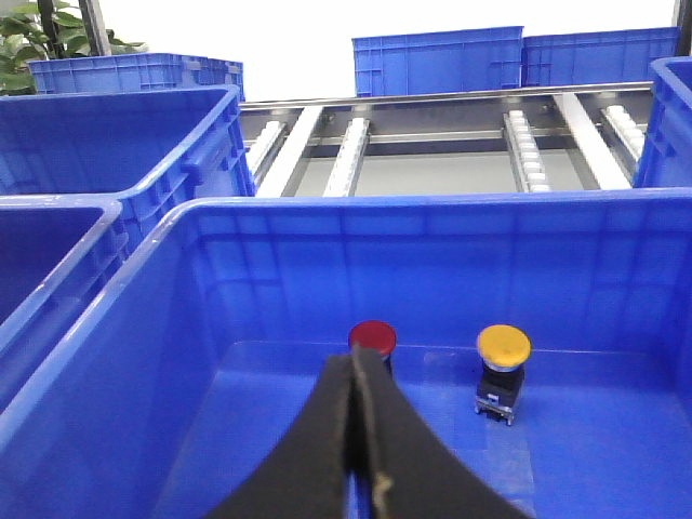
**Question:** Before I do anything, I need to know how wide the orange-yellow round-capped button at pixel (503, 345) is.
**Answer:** 38 mm.

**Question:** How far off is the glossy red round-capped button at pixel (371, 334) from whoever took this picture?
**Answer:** 427 mm.

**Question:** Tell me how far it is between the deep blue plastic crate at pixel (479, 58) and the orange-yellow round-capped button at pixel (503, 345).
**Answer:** 1152 mm.

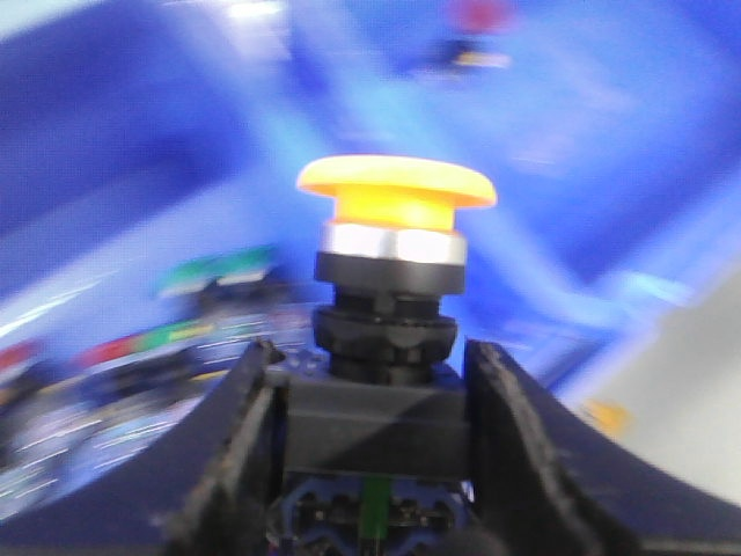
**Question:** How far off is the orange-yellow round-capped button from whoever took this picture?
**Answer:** 96 mm.

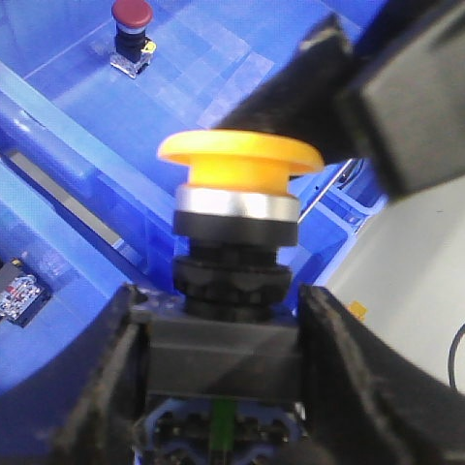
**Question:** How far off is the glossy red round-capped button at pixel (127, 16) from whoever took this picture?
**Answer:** 463 mm.

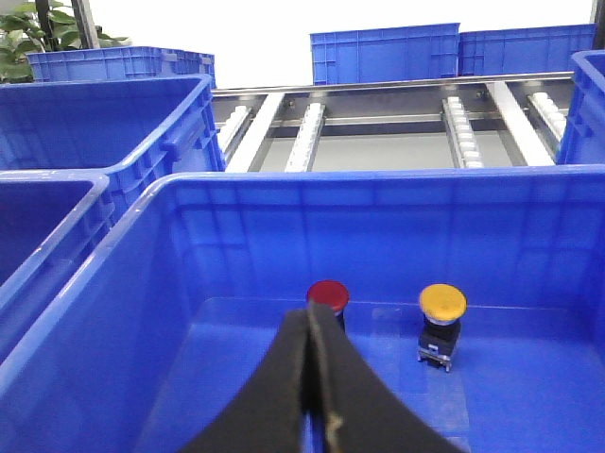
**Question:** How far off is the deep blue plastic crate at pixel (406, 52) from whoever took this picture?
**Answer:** 1387 mm.

